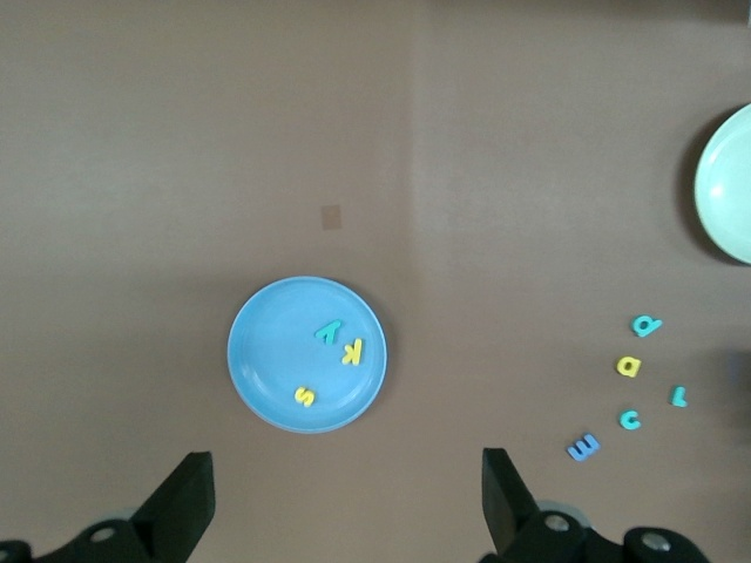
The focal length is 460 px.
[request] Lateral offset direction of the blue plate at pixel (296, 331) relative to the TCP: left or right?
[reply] left
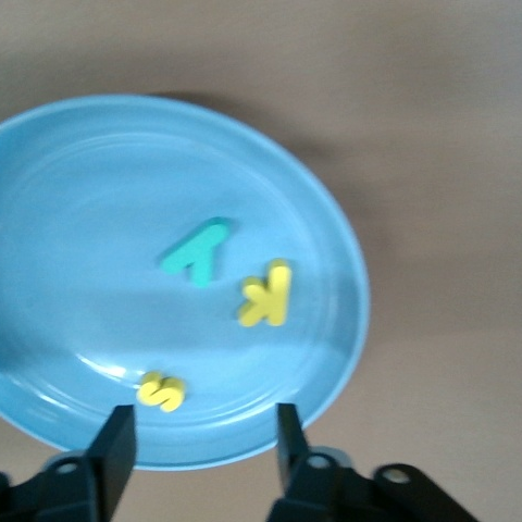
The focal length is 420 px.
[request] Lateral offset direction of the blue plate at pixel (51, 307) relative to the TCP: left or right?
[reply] left
